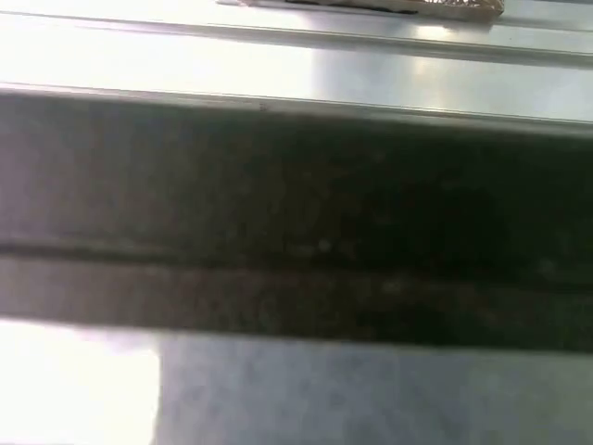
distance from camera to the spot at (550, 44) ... 0.205 m
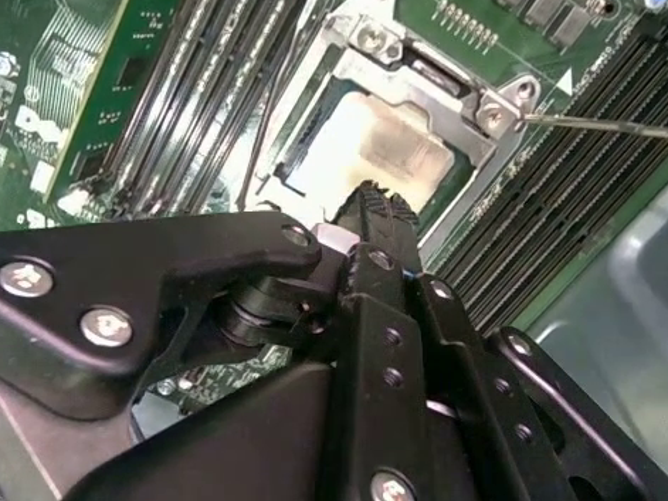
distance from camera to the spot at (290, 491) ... 0.065 m
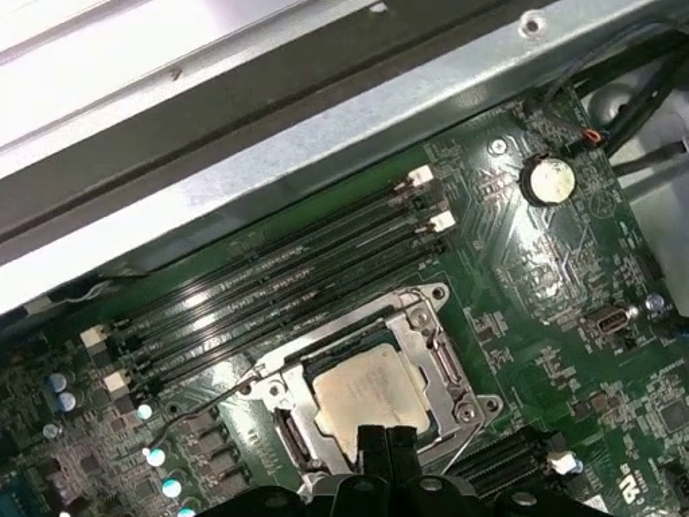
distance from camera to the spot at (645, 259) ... 0.234 m
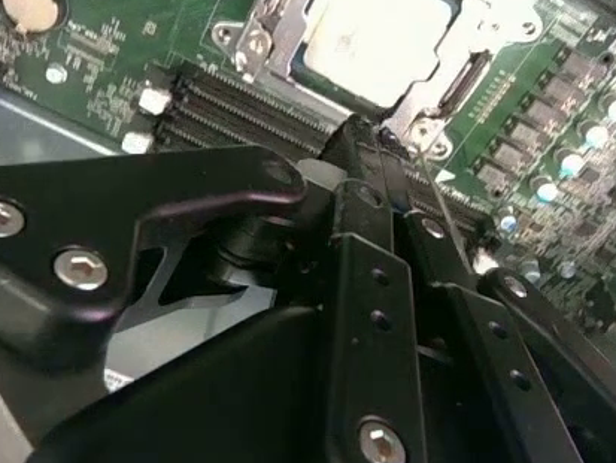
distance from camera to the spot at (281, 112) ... 0.228 m
